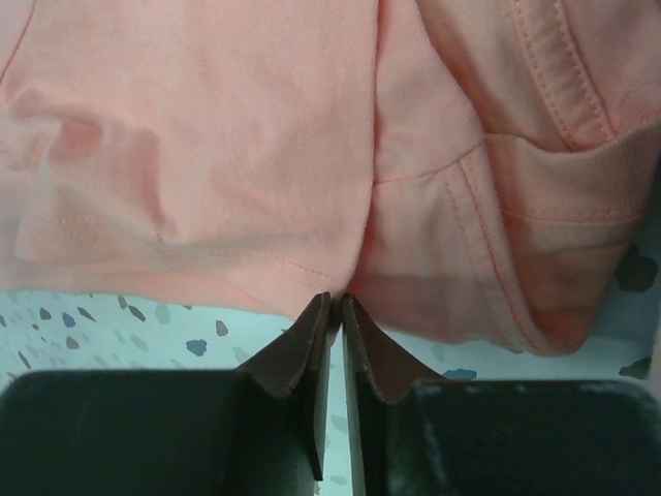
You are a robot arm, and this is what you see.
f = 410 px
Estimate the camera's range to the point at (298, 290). 0.157 meters
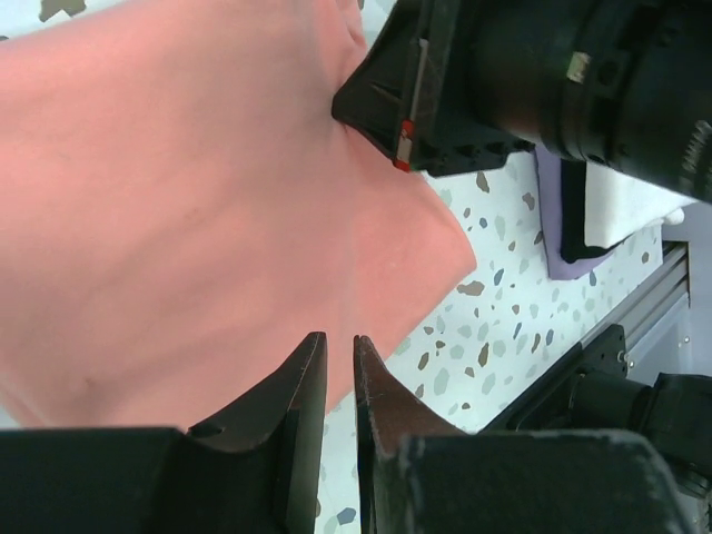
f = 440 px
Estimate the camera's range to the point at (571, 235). 0.365 meters
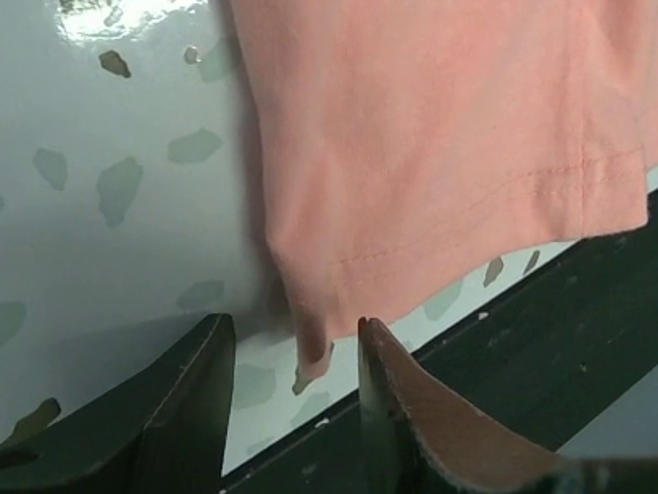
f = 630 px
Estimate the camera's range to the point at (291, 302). 0.154 meters
